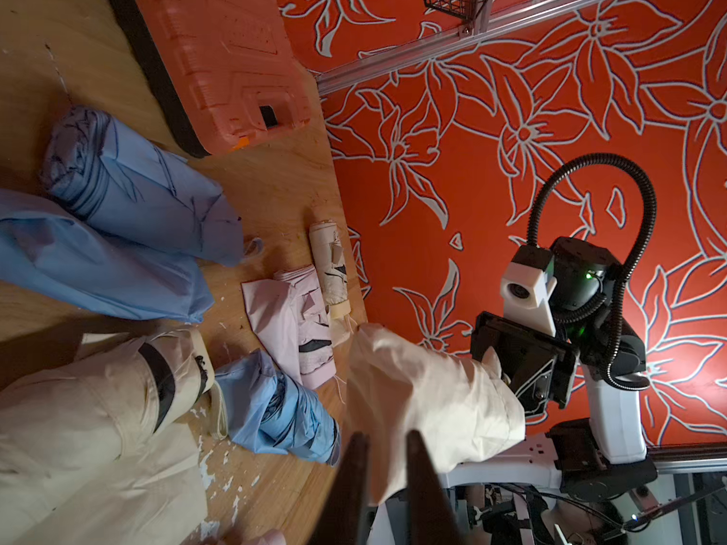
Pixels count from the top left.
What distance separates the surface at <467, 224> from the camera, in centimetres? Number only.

80

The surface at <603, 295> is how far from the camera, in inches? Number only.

13

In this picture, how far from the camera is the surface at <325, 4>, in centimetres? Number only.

58

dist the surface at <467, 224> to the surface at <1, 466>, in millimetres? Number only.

795

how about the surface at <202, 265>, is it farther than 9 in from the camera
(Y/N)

Y

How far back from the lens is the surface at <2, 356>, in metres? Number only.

0.19

